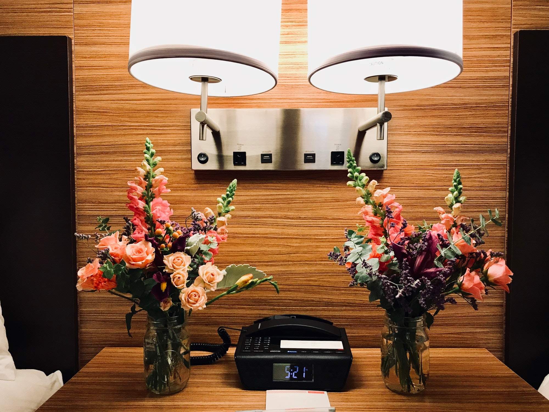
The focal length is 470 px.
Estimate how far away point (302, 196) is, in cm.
106.1
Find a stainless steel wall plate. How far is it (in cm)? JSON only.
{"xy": [287, 139], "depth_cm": 102.8}
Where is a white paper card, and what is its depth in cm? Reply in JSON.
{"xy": [310, 344], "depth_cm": 89.0}
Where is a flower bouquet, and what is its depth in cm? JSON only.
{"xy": [165, 270], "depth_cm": 77.9}
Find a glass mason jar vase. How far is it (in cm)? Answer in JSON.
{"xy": [405, 355], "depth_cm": 83.5}
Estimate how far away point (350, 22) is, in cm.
75.6
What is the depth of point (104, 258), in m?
0.780
